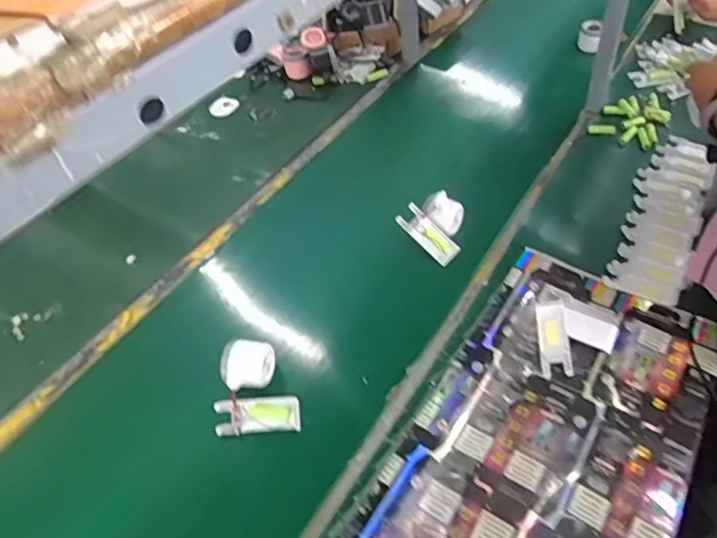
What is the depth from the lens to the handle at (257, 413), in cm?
72.5
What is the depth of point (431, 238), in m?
0.89
